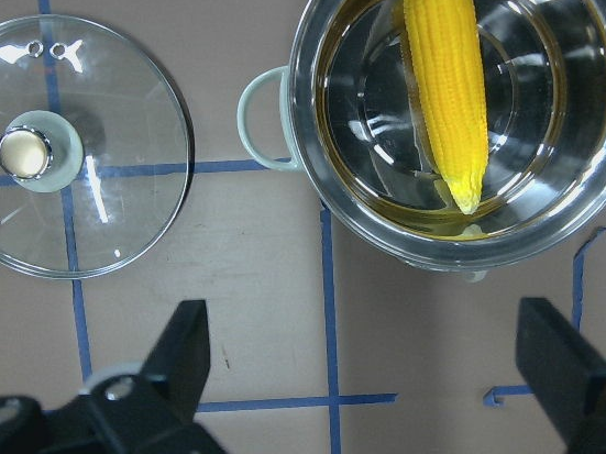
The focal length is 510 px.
(1) Is the gripper going to be short of the yellow corn at column 448, row 80 even after moving 57 cm in the direction it points? Reply YES or NO.
Solution: NO
(2) If I wanted my jaws lined up with the yellow corn at column 448, row 80, how far would I slide sideways? Round it.
Solution: right: 7 cm
